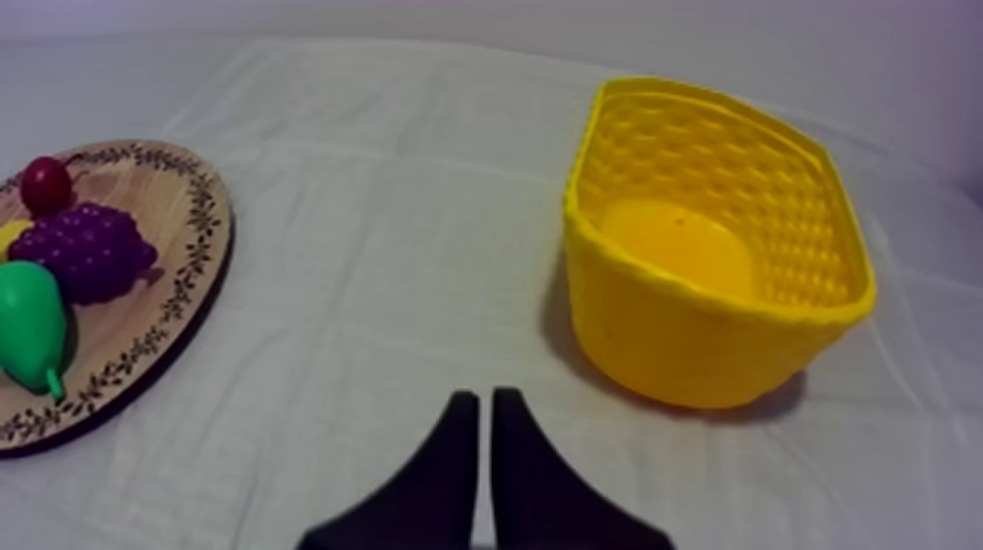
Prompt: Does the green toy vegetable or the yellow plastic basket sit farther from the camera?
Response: The yellow plastic basket.

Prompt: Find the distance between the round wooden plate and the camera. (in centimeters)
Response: 36.3 cm.

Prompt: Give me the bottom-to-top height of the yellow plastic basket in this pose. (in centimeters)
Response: 10.3 cm.

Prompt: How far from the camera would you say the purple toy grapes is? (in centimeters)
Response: 27.8 cm.

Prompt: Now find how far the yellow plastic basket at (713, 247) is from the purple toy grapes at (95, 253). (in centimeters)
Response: 43.0 cm.

